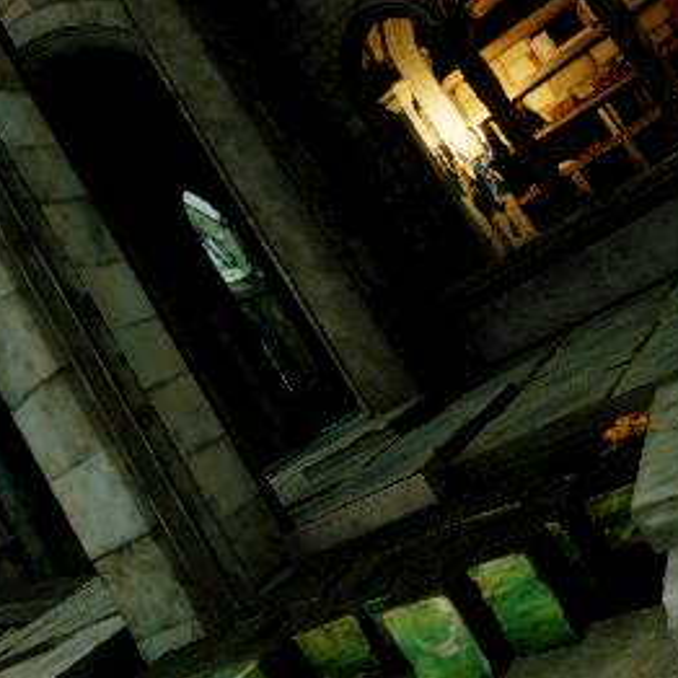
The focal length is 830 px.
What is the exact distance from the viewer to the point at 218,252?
146 ft

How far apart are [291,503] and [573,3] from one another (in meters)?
7.41

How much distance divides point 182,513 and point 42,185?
189 centimetres

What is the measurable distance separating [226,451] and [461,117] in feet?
23.6

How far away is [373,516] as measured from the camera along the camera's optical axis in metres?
4.06

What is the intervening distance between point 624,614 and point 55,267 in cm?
289

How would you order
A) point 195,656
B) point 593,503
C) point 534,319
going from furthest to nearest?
point 534,319 → point 195,656 → point 593,503

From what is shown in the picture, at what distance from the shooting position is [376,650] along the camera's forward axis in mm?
3054

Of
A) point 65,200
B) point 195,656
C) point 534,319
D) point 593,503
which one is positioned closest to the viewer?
point 593,503

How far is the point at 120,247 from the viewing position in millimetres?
4486

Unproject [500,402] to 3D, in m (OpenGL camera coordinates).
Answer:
(0.86, -0.36, -5.03)

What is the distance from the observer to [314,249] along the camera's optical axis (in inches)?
265

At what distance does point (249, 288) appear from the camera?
4080 centimetres

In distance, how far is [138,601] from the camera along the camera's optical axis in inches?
159

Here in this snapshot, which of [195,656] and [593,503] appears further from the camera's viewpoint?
[195,656]

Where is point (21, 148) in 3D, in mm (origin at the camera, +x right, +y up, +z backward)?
(-1733, 1038, -4235)

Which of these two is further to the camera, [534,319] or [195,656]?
[534,319]

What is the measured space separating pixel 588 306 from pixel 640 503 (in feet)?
14.8

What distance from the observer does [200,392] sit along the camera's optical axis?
445 cm

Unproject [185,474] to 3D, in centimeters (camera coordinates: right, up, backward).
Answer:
(-78, -66, -400)

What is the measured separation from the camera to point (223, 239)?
42.6 metres

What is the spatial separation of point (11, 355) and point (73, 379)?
398 mm
